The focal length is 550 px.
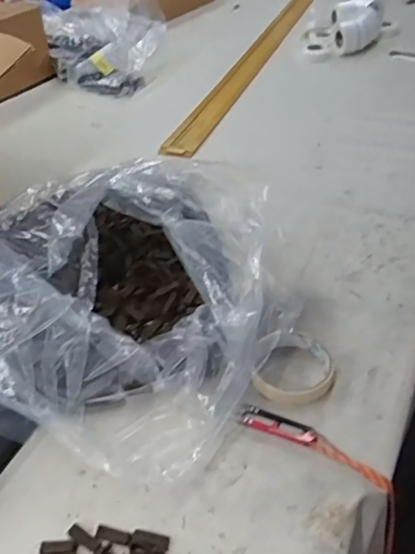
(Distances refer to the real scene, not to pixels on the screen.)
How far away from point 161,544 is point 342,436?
0.617 feet

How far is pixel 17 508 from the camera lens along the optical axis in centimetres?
47.3

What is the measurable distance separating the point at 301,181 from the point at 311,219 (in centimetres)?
9.5

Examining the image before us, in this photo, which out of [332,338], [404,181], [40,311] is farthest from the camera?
[404,181]

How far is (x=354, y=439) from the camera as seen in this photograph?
510 millimetres

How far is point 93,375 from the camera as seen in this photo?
53.1 cm

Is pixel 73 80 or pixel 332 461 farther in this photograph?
pixel 73 80

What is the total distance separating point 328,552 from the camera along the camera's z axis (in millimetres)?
429

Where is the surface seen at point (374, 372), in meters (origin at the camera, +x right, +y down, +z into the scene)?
(0.173, 0.098, 0.576)

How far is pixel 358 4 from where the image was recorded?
54.46 inches

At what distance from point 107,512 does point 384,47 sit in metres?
1.22

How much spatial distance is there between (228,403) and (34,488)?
0.19 meters

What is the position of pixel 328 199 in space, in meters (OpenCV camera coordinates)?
(0.183, -0.118, 0.832)

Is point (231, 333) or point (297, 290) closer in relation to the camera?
point (231, 333)

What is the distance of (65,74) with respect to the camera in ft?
4.05

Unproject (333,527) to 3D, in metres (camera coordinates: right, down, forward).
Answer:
(0.099, 0.197, 0.441)

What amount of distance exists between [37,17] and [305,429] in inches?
42.38

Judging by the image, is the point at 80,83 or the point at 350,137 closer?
the point at 350,137

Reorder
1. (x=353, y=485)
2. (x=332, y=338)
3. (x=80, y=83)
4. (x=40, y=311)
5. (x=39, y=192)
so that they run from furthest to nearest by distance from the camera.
(x=80, y=83) > (x=39, y=192) > (x=332, y=338) > (x=40, y=311) > (x=353, y=485)

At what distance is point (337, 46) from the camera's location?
1310mm

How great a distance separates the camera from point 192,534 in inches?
17.66

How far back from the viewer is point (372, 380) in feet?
1.87

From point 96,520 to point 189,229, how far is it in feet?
1.13
